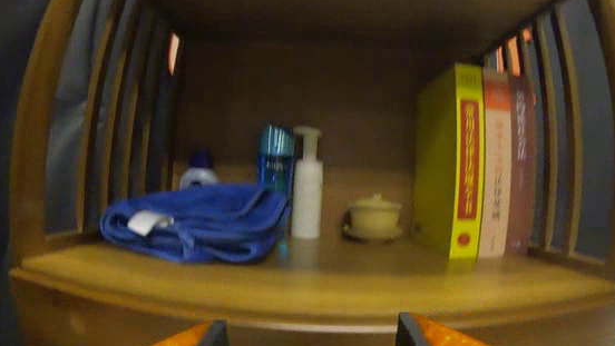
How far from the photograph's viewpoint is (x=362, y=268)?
39.0 cm

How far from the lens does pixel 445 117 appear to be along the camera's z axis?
0.48m

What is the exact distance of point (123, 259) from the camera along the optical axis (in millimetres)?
323

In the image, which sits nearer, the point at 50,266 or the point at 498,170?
the point at 50,266

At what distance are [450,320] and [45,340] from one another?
0.35 metres

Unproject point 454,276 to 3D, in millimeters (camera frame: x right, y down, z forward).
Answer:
(155, 127, 345)

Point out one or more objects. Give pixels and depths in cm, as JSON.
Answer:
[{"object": "small lidded cup", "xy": [374, 216], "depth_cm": 54.5}, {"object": "blue bottle", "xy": [274, 156], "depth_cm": 56.4}, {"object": "folded blue towel", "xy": [196, 220], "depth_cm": 36.5}, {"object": "wooden countertop", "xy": [324, 282], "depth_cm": 33.6}, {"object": "white pump bottle", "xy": [308, 185], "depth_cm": 58.5}]

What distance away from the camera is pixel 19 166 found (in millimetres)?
232

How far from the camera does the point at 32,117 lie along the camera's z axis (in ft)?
0.79

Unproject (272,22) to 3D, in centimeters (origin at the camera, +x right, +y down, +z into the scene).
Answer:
(-6.0, -29.0, 55.3)

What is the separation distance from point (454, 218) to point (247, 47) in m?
0.50

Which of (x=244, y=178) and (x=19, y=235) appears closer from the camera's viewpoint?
(x=19, y=235)

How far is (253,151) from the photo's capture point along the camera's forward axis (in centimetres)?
63.1

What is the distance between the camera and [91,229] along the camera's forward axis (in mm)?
374

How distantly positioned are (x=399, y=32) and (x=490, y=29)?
6.33 inches

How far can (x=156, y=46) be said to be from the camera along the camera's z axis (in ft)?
1.66

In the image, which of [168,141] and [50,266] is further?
[168,141]

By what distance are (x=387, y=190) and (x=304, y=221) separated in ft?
0.53
